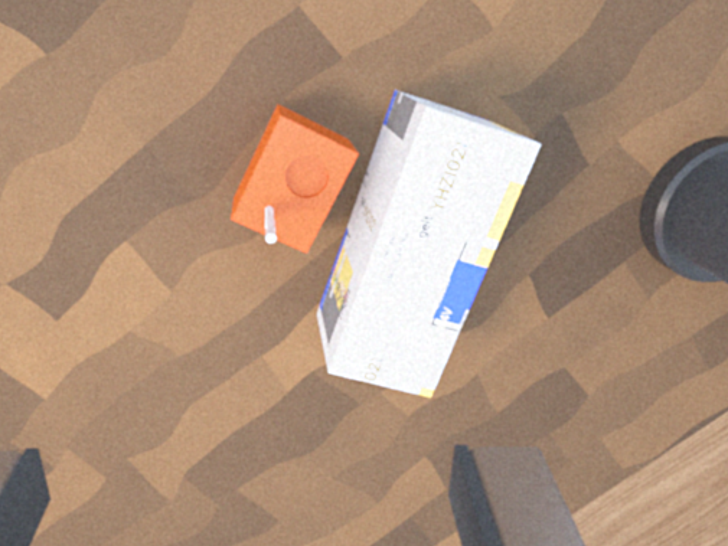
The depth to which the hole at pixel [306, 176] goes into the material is 0.4 cm.
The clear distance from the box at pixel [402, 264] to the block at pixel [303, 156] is 1.7 cm.
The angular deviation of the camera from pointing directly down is 23°.
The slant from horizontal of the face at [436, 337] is 0°.
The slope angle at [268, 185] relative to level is 0°.
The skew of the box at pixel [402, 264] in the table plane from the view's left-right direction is 71°.
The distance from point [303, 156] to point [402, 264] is 7.7 cm.
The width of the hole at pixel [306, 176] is 2.3 cm.
